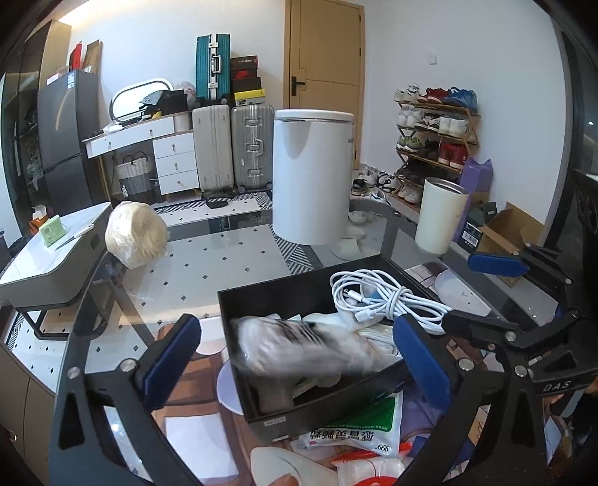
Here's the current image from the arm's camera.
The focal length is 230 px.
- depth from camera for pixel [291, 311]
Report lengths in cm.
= 21.8
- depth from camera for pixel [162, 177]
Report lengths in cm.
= 160.1
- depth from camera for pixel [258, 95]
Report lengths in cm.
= 157.5
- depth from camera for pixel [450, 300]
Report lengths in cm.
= 27.2
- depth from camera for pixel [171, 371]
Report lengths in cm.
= 7.0
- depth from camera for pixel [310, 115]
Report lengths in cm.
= 28.6
